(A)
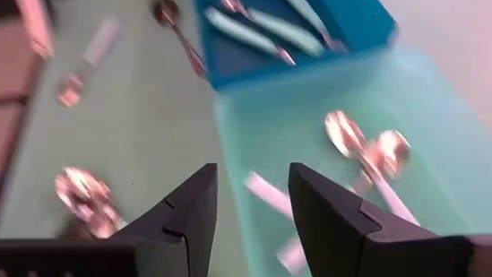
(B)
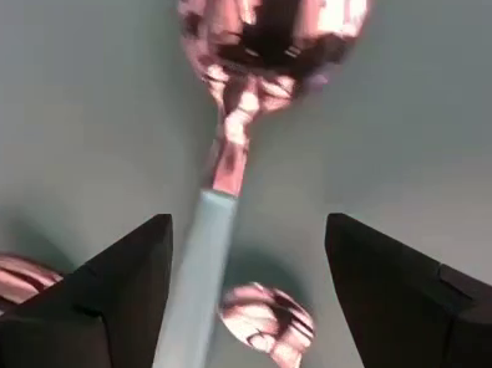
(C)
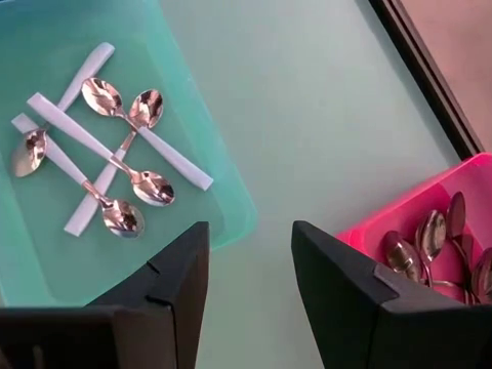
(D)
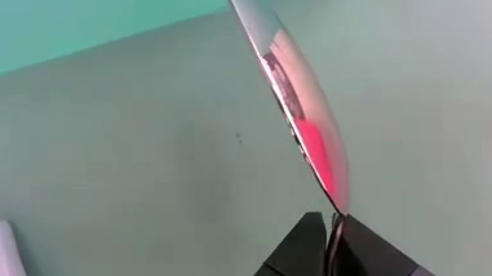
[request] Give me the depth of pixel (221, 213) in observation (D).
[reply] 13.4 centimetres
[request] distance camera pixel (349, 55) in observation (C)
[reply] 42.5 centimetres
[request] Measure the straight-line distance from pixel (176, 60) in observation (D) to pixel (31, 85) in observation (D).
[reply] 4.5 centimetres
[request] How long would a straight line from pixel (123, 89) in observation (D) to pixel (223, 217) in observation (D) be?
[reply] 5.1 centimetres
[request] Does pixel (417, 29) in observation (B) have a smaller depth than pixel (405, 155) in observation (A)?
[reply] yes
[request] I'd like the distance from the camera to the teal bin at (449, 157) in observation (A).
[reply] 27.2 centimetres
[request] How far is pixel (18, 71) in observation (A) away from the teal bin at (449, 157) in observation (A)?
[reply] 51.8 centimetres
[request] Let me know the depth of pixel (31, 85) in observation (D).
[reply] 13.9 centimetres
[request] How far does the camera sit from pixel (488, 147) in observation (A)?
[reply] 27.4 centimetres
